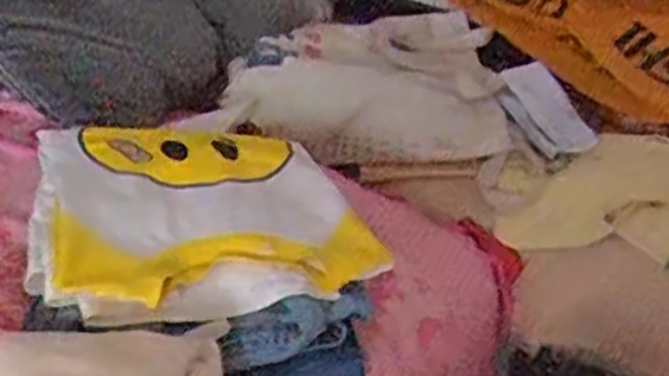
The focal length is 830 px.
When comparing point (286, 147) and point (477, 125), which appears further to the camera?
point (477, 125)

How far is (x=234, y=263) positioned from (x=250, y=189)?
3.66 inches

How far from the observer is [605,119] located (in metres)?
1.02

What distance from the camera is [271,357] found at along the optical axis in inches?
23.98

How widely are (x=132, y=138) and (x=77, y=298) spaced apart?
20.2cm

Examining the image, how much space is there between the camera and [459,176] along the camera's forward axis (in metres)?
0.93

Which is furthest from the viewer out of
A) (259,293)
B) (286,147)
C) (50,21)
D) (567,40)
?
(567,40)

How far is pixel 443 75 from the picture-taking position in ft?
3.19

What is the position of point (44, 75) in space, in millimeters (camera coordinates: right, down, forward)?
(-310, -121, 893)

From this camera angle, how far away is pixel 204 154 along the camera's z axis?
0.73 m

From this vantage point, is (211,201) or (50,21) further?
(50,21)

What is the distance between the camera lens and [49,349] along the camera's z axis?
540mm

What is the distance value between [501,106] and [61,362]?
0.63 meters

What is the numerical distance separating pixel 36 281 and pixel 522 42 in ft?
2.35

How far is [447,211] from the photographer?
36.45 inches

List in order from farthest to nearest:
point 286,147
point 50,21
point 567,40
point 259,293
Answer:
1. point 567,40
2. point 50,21
3. point 286,147
4. point 259,293

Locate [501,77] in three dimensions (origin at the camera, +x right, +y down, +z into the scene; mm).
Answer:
(206, -136, 1026)

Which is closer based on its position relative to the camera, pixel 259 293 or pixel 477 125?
pixel 259 293

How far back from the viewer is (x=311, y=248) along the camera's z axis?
647mm

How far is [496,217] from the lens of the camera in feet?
3.00

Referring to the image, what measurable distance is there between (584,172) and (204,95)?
0.45 metres

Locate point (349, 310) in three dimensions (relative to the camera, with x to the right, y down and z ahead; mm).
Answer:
(12, 96, 647)
